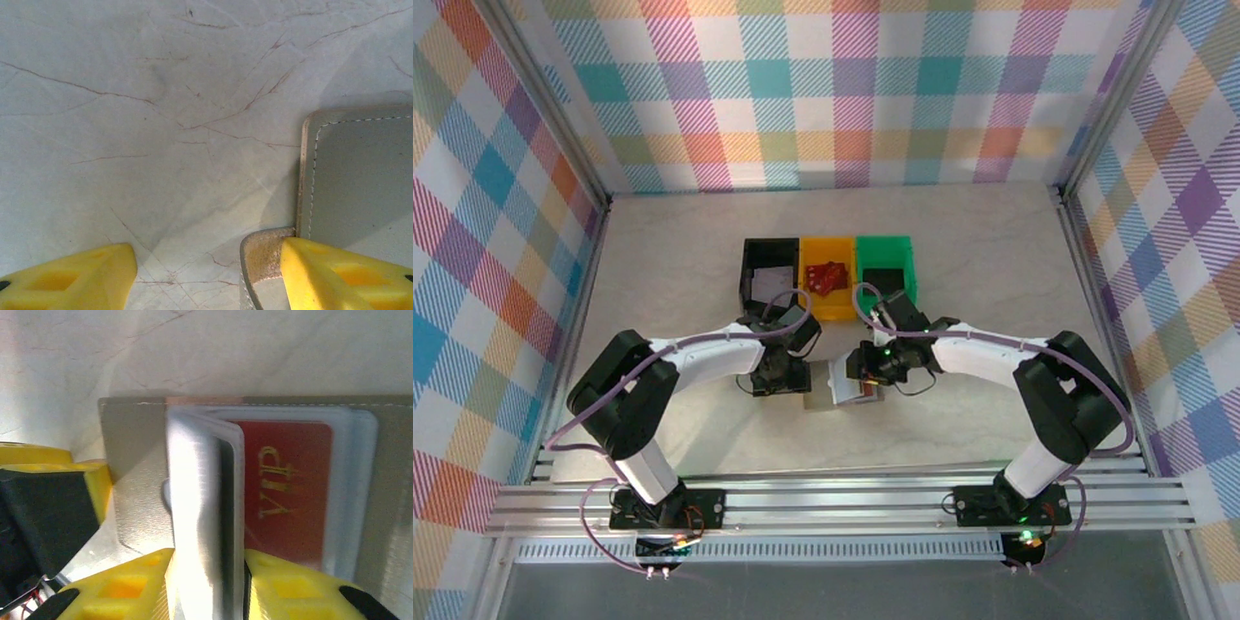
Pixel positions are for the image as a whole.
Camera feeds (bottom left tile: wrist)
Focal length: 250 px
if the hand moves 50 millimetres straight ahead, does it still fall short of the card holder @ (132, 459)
Yes.
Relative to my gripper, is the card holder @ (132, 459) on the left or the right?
Going by the photo, left.
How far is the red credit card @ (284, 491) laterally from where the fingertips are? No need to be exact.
From here, 3 centimetres right.
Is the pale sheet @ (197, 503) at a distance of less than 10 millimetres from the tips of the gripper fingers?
No.
